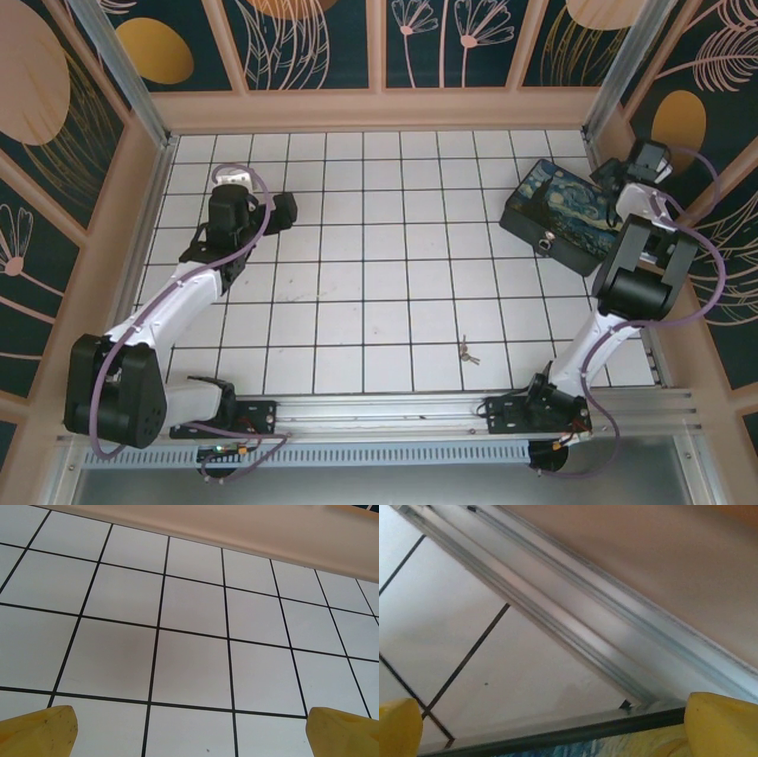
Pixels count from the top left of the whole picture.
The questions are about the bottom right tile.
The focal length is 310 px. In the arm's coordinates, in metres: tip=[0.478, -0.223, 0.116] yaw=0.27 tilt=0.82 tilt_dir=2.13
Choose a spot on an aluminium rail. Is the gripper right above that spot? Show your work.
Aluminium rail: pixel (552, 602)
Spot straight below the gripper: (600, 704)
Gap right in the image ≈ -0.027 m
Gap up in the image ≈ 0.067 m
Image right, in the arm's axes = (cos(yaw), sin(yaw)) = (cos(0.27), sin(0.27)) = (0.964, 0.267)
Image up, in the arm's axes = (-sin(yaw), cos(yaw)) = (-0.267, 0.964)
Move = gap right · image right + gap up · image up = -0.027 · (0.964, 0.267) + 0.067 · (-0.267, 0.964) = (-0.044, 0.057) m
Target = tip + move = (0.478, -0.223) + (-0.044, 0.057) = (0.434, -0.166) m
Distance to move = √((-0.044)² + 0.057²) = 0.072 m
Lined up (within 0.02 m)? 0.072 ≥ 0.02, so no
